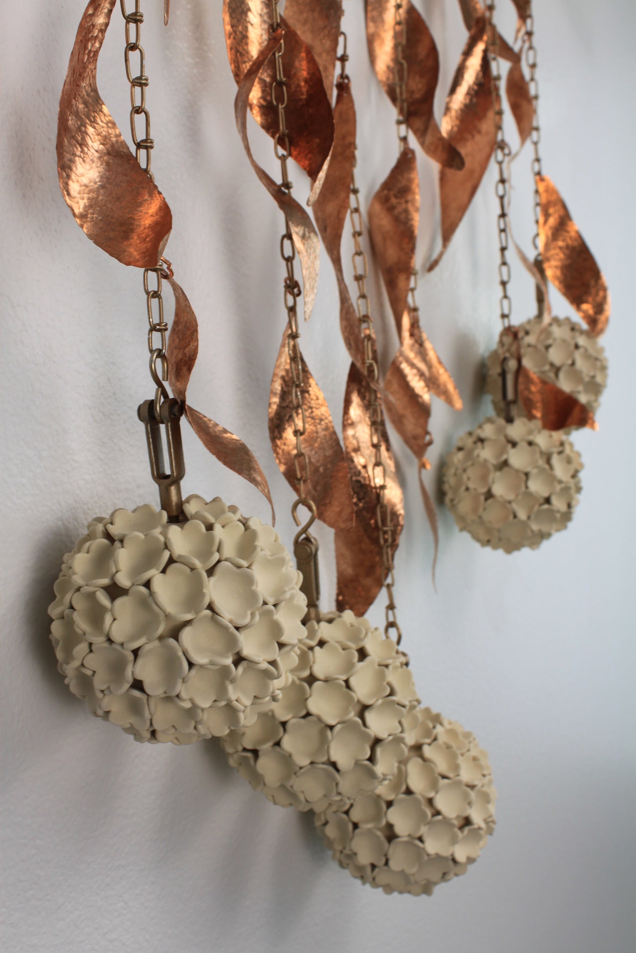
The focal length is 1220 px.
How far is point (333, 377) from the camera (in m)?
0.815
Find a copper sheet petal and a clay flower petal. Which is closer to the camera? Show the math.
Copper sheet petal: at (275, 191), depth ≈ 65.7 cm
Clay flower petal: at (233, 593), depth ≈ 55.4 cm
Compare the depths: 55.4 < 65.7
Answer: clay flower petal
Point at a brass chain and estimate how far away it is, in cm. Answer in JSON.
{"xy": [371, 390], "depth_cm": 79.5}
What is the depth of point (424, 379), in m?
0.873
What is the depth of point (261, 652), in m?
0.555
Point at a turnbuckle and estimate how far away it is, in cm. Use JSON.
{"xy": [157, 453], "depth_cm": 58.8}
